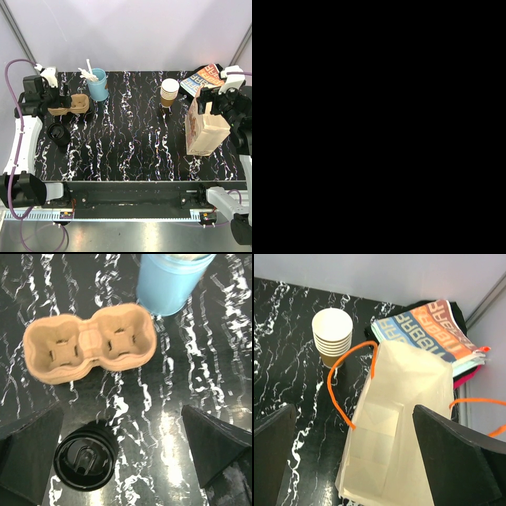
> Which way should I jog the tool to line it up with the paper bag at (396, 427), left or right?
Right
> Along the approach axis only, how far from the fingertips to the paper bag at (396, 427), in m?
0.168 metres
